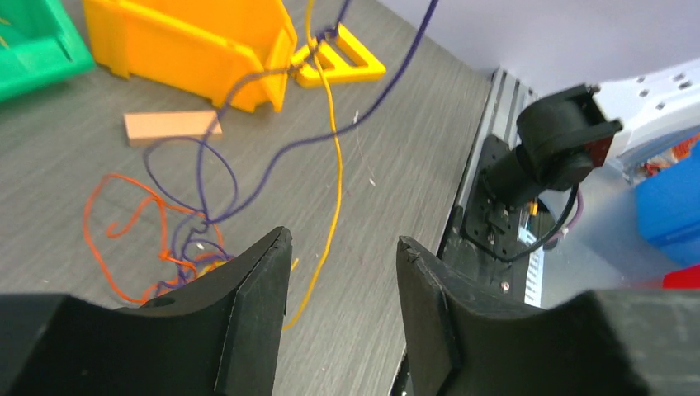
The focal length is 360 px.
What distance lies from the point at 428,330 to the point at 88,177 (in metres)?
0.293

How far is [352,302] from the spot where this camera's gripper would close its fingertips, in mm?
176

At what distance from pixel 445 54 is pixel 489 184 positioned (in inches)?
10.93

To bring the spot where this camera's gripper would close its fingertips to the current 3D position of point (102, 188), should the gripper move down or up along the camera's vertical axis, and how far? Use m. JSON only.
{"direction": "up", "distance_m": 0.026}

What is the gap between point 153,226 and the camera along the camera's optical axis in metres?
0.274

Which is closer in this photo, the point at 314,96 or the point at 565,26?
the point at 314,96

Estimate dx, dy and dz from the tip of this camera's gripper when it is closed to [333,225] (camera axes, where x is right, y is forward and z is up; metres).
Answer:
(-0.012, 0.192, -0.007)

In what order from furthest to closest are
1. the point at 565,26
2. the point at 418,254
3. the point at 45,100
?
the point at 565,26, the point at 45,100, the point at 418,254

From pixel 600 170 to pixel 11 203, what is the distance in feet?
2.511

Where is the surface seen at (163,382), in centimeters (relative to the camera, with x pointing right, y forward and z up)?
(-2.8, 5.2, -2.7)

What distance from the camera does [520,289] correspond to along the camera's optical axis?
15.42 inches

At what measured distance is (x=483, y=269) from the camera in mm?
388

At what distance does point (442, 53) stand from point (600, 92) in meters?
0.304

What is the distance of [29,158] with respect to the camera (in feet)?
0.861

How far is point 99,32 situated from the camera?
294 mm

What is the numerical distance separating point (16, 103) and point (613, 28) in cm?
75.0

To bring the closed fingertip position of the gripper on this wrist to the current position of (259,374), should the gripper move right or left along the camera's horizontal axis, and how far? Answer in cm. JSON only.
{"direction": "left", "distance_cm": 2.1}

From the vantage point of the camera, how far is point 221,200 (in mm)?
308

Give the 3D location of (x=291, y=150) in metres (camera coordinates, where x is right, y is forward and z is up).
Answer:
(-0.060, 0.366, 0.050)

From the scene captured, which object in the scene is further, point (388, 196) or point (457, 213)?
point (457, 213)

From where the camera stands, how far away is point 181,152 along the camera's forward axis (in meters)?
0.315

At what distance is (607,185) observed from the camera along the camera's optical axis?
59.6 centimetres

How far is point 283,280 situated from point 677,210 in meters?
0.633

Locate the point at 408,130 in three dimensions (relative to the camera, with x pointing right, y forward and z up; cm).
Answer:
(7.5, 45.8, 8.7)

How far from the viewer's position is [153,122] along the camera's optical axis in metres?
0.305

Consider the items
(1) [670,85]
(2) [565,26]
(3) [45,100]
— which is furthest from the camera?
(2) [565,26]
